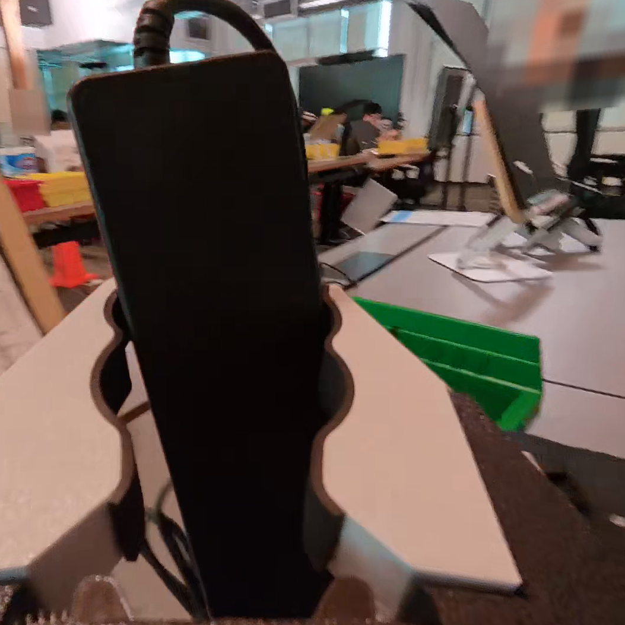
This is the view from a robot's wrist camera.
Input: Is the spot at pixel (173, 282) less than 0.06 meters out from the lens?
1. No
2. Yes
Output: 1
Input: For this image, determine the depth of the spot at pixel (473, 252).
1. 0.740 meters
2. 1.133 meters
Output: 2
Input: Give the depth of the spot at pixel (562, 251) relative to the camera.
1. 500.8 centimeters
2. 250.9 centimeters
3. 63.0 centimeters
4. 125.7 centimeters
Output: 4
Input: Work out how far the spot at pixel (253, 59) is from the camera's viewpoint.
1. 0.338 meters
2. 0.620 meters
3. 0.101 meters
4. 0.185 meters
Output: 3
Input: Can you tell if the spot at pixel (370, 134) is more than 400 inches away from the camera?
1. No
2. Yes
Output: 1
